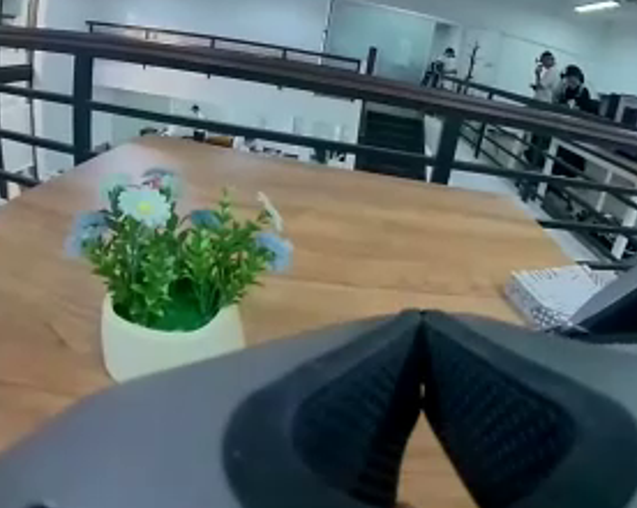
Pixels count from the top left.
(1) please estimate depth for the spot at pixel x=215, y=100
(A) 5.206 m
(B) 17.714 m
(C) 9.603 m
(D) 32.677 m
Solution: A
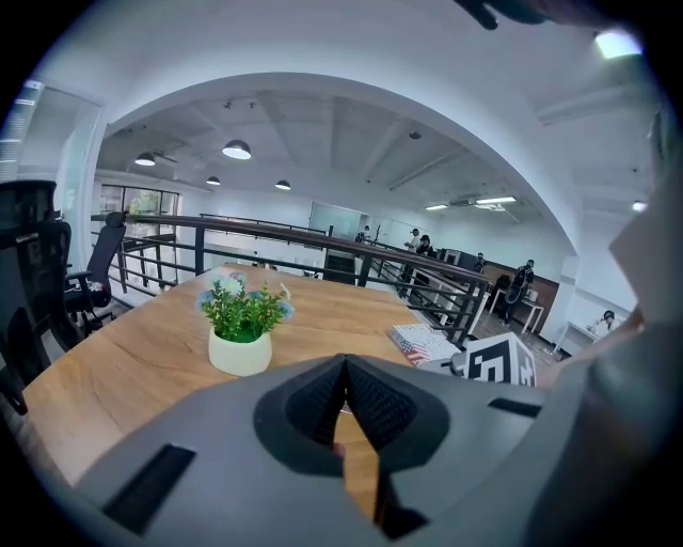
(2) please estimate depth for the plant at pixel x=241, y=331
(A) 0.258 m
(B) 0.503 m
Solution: A
